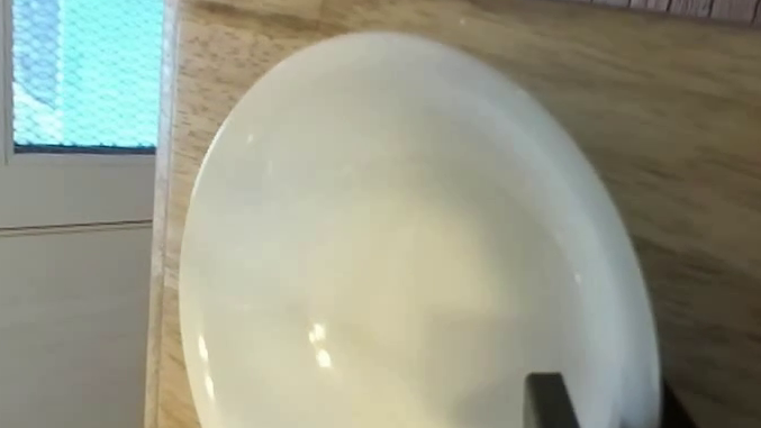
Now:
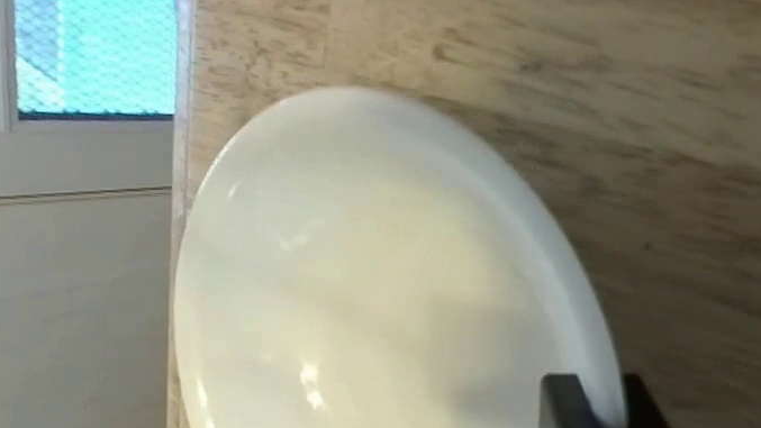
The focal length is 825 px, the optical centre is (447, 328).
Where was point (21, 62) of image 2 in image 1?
[20, 95]
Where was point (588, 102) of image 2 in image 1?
hidden
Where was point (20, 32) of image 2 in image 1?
[20, 66]
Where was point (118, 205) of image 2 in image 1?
[111, 238]
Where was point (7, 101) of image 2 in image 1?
[2, 135]
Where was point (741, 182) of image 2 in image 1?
[700, 270]
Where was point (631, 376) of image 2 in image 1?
moved
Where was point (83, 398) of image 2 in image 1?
out of view
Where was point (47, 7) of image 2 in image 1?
[47, 43]
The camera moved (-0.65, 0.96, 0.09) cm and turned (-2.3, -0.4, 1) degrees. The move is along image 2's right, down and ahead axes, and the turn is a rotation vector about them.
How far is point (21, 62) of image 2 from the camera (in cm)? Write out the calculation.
Match in image 1: (20, 95)
Lens distortion: small
Corrected for the turn = (20, 95) rotated by (2.3, 0.4, -1) degrees = (18, 67)
Disparity in y = 67 - 62 = 5 px, too small to triangulate
Depth by eye ≈ 111.2 cm
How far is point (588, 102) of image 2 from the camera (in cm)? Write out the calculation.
Match in image 1: hidden, so can't triangulate
Depth by eye ≈ 17.7 cm
